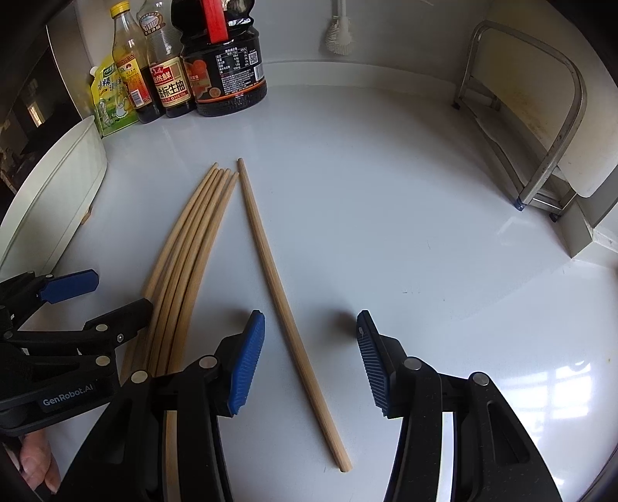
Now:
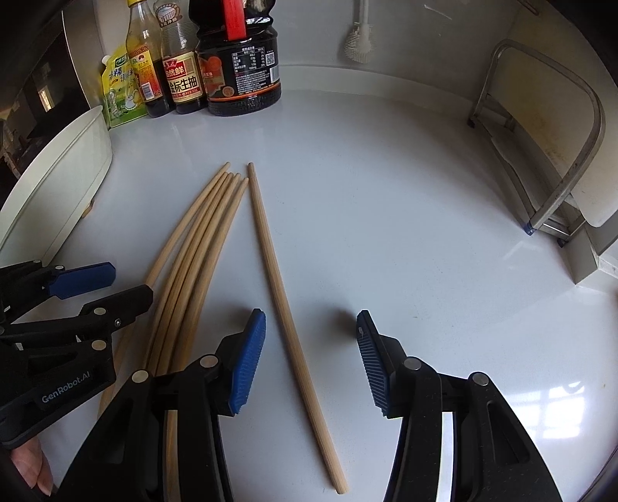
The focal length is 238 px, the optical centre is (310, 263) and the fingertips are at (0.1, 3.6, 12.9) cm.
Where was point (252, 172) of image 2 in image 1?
[241, 167]
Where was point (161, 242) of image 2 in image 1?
[158, 248]
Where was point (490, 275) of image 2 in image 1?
[483, 254]
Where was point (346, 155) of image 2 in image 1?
[332, 144]
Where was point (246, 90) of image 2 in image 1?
[232, 90]
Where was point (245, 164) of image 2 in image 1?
[235, 160]
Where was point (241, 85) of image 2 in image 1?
[227, 85]
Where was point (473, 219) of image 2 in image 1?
[462, 198]
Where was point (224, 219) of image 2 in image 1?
[215, 214]
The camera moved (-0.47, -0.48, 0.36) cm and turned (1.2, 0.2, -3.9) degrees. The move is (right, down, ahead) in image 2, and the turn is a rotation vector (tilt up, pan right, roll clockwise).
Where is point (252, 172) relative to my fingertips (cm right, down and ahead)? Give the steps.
Match in image 1: (241, 167)
Lens distortion: small
With the camera's turn undone = (241, 167) rotated by (-1.2, -0.2, 3.9) degrees = (247, 168)
Shift in x = 247 - 252 = -5 px, too small to triangulate
Estimated depth ~ 17.8 cm
Right of the camera ~ -4.7 cm
Down from the camera ~ -7.3 cm
Offset = (right, down, depth) - fingertips = (-4.7, -7.3, 17.8) - (0.1, 3.6, 12.9) = (-4.8, -10.9, 4.9) cm
Between the fingers? no
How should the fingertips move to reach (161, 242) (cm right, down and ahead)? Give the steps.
Match in image 1: (158, 248)
Lens distortion: too large to triangulate
Estimated depth ~ 15.1 cm
Right of the camera ~ -11.1 cm
Down from the camera ~ -1.5 cm
Offset = (right, down, depth) - fingertips = (-11.1, -1.5, 15.1) - (0.1, 3.6, 12.9) = (-11.2, -5.1, 2.2) cm
Between the fingers? no
